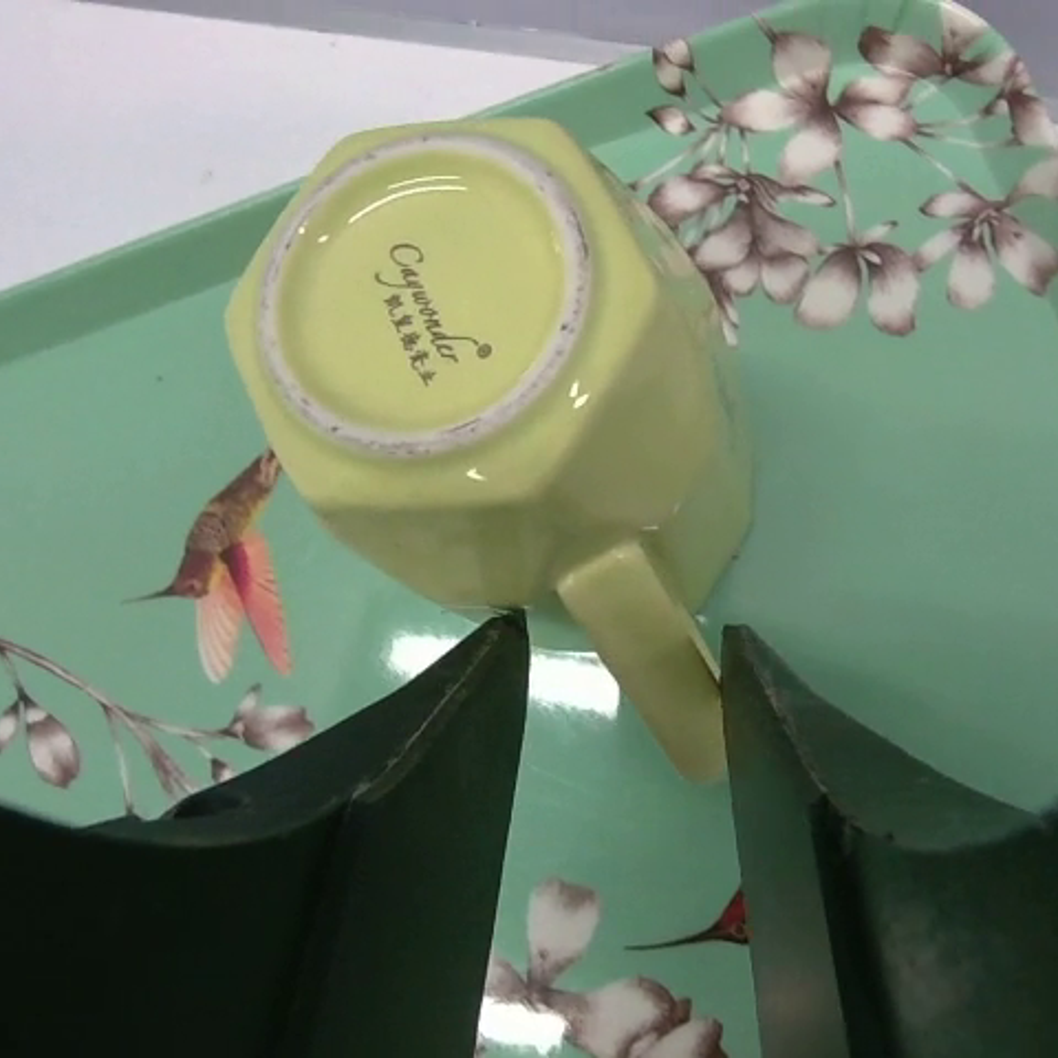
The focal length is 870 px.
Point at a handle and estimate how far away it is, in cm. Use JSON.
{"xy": [644, 633], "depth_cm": 14.5}
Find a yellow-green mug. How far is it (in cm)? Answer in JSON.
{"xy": [483, 353], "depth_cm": 11.5}
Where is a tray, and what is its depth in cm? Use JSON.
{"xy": [997, 560], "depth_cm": 20.8}
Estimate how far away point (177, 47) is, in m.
0.277
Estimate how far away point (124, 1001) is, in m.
0.044
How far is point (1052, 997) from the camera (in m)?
0.032
